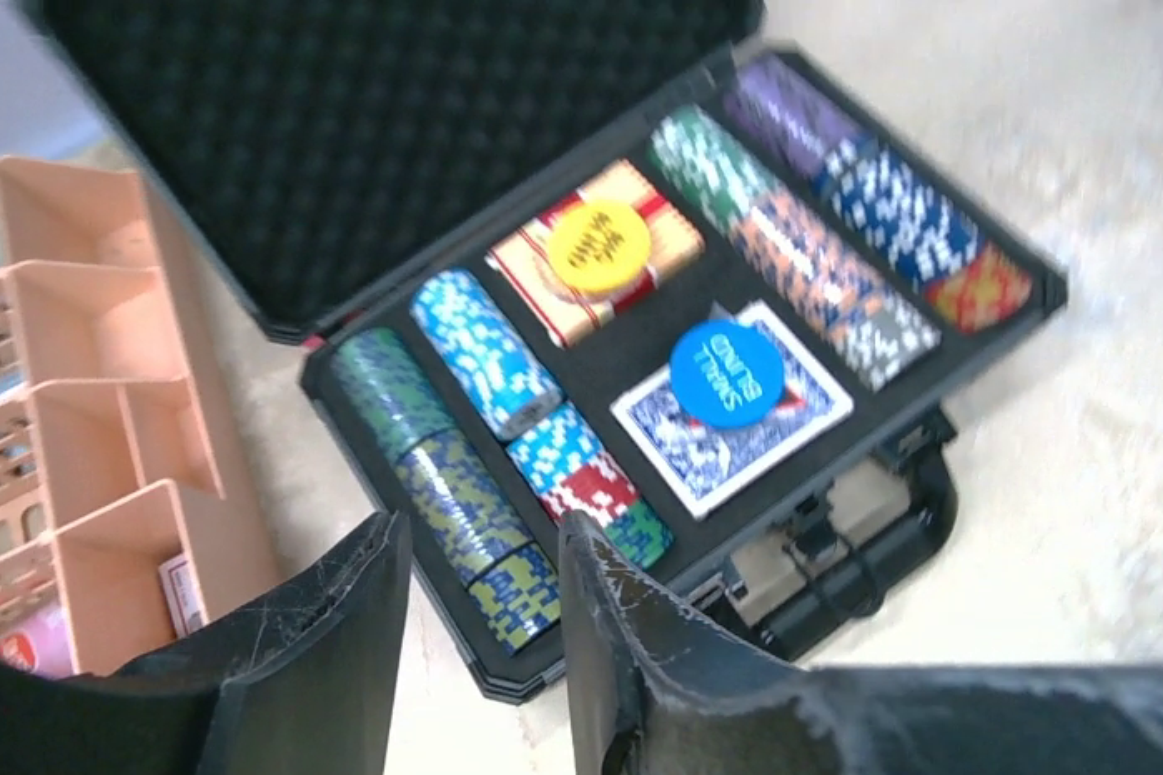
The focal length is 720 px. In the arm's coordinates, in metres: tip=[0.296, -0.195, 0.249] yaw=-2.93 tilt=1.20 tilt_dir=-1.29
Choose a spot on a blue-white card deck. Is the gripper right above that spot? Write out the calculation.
Blue-white card deck: at (707, 458)
Spot straight below the gripper: (585, 615)
Offset right in the image: about 0.063 m
Offset up in the image: about 0.063 m
Image right, in the arm's axes = (cos(yaw), sin(yaw)) = (cos(-2.93), sin(-2.93)) = (-0.978, -0.210)
Image up, in the arm's axes = (-sin(yaw), cos(yaw)) = (0.210, -0.978)
Move = offset right * image right + offset up * image up = 0.063 * (-0.978, -0.210) + 0.063 * (0.210, -0.978) = (-0.048, -0.075) m
Goal = tip + move = (0.296, -0.195) + (-0.048, -0.075) = (0.248, -0.270) m
Distance to move = sqrt((-0.048)^2 + (-0.075)^2) = 0.089 m
Lined up (within 0.02 m)? 0.089 >= 0.02, so no
